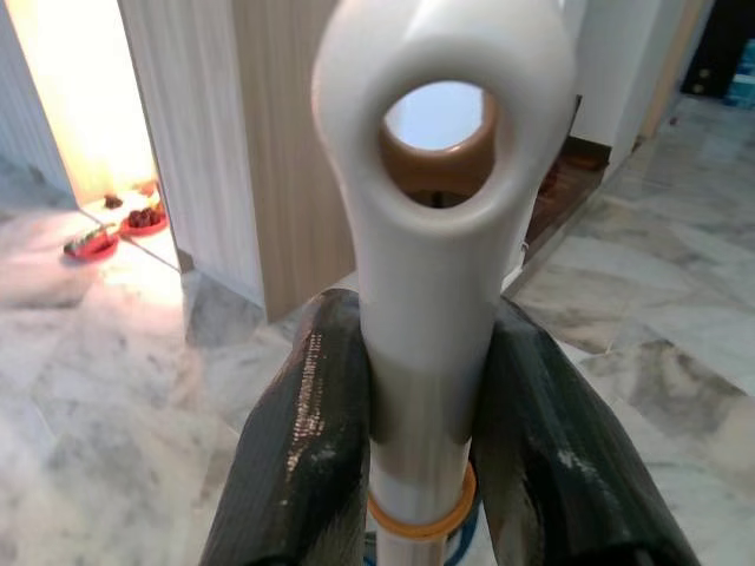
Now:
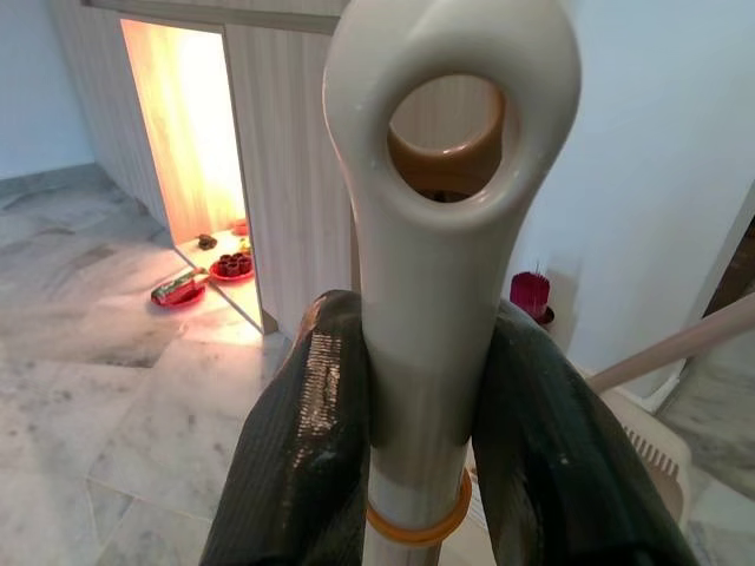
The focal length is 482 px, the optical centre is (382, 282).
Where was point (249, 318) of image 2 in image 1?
[165, 262]
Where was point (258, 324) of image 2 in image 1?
[175, 265]
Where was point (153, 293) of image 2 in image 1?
[66, 247]
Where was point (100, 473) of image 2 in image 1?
[43, 389]
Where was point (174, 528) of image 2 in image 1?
[120, 418]
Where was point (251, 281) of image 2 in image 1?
[165, 229]
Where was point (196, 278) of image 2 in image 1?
[108, 231]
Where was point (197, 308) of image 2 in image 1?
[112, 257]
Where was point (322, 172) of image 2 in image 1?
[220, 108]
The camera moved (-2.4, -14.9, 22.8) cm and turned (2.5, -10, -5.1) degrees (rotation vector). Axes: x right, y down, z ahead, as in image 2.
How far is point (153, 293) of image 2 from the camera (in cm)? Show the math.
Match in image 1: (66, 247)
Lens distortion: small
Corrected for the turn = (66, 247) rotated by (-2.5, 10, 5.1) degrees = (179, 248)
Parallax in y = 248 - 293 = -45 px
Pixels from centre = 248 - 282 = -34 px
Depth = (focal length * move down - pixels from centre * move ahead) / parallax = (482 * (-14.9) - (-34) * 22.8) / (-45) = (-7181.8 - (-775.2)) / (-45) = -6406.6 / (-45) = 142.4 cm
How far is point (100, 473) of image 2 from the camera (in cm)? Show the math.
Match in image 1: (43, 389)
Lens distortion: small
Corrected for the turn = (43, 389) rotated by (-2.5, 10, 5.1) degrees = (146, 375)
Parallax in y = 375 - 473 = -98 px
Pixels from centre = 375 - 282 = 93 px
Depth = (focal length * move down - pixels from centre * move ahead) / parallax = (482 * (-14.9) - 93 * 22.8) / (-98) = (-7181.8 - 2120.4) / (-98) = -9302.2 / (-98) = 94.9 cm
